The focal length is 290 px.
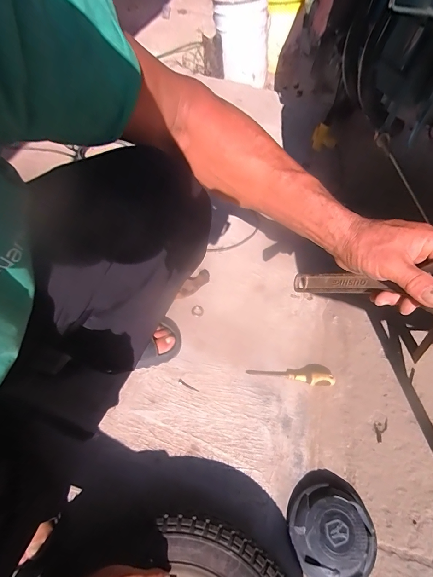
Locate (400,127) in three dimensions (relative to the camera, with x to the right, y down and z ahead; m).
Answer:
(0.456, -0.380, 0.757)

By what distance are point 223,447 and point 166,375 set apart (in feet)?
0.638

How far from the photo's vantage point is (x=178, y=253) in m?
0.337

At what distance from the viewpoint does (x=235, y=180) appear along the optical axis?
37.6 cm

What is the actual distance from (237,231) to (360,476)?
772mm

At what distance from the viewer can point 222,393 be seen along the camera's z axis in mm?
604

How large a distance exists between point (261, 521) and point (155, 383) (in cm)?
33.6

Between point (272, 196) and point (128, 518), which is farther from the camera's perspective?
point (128, 518)

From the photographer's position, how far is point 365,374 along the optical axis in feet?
2.231

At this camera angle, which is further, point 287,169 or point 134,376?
point 134,376

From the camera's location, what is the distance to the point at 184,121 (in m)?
0.369

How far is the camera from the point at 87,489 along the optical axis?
1.574 feet

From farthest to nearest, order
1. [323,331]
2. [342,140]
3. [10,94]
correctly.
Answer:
[342,140] → [323,331] → [10,94]

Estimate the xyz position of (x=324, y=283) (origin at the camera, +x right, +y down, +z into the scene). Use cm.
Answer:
(16.6, -0.2, 43.6)

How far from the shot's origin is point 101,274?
34.3 centimetres

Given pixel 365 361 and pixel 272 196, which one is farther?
pixel 365 361

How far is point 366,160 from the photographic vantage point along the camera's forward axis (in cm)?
165.0

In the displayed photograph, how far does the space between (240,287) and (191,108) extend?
0.518 metres

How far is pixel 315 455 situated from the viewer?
1.796 ft

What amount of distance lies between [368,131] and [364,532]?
171.0 cm

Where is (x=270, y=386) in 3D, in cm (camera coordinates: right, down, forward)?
(12.6, 23.1, 63.0)

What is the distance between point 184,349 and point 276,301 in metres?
0.301

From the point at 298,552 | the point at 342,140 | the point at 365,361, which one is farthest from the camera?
the point at 342,140
